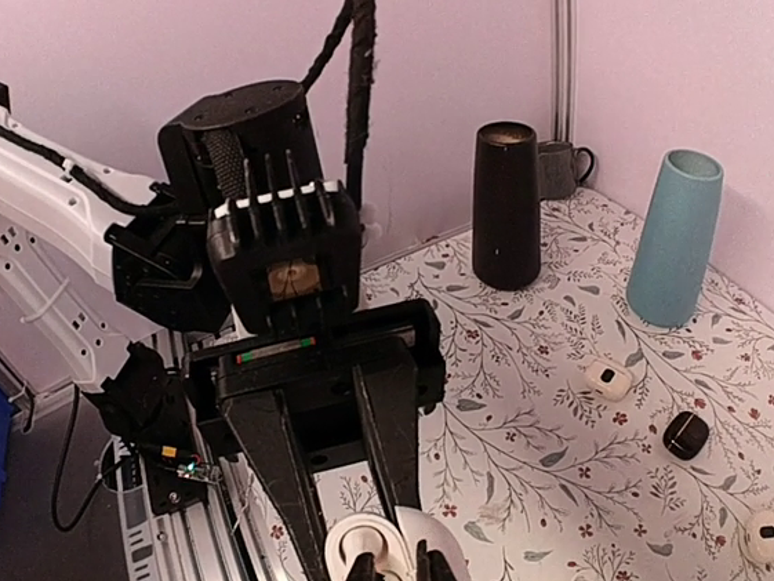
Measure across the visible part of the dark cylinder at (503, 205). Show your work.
Physical size ≈ 8.1 cm
Opposite edges: (473, 205), (538, 205)
Size in the image = 538 - 473 = 65 px
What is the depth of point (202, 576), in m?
0.40
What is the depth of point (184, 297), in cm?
23.7
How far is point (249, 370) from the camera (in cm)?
15.9
